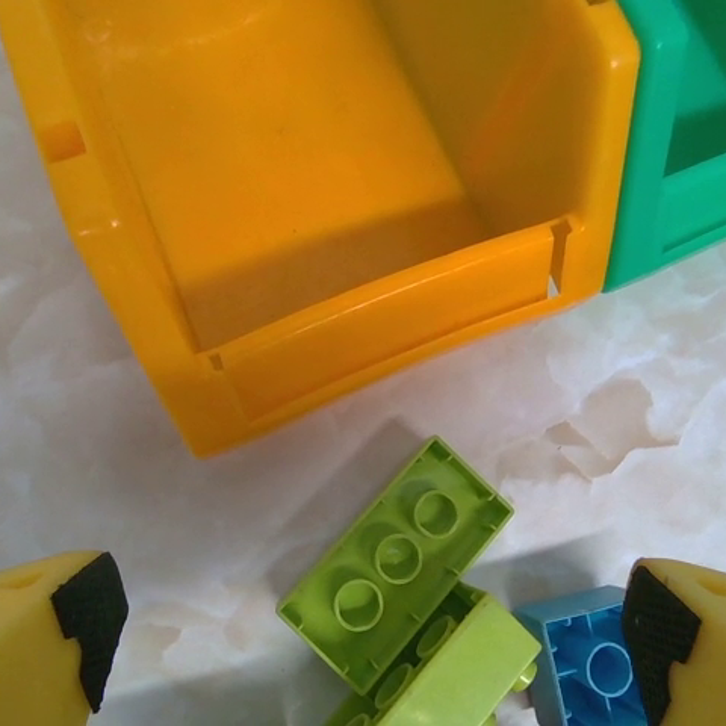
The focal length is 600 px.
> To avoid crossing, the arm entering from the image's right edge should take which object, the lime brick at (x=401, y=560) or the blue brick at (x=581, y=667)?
the blue brick
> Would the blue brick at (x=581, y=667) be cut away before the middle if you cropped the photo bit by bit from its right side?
yes
